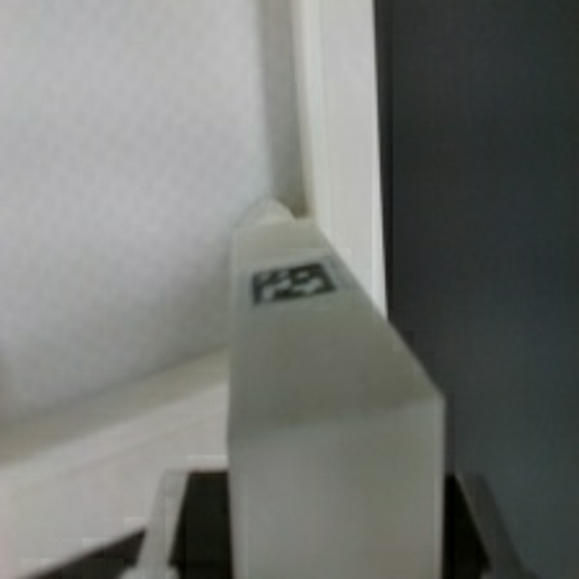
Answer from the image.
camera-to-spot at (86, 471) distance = 6.3 inches
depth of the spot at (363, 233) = 6.5 inches
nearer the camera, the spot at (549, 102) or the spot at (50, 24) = the spot at (50, 24)
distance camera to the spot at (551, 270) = 8.5 inches
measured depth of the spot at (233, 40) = 6.7 inches
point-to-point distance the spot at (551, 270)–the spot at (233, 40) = 6.9 inches
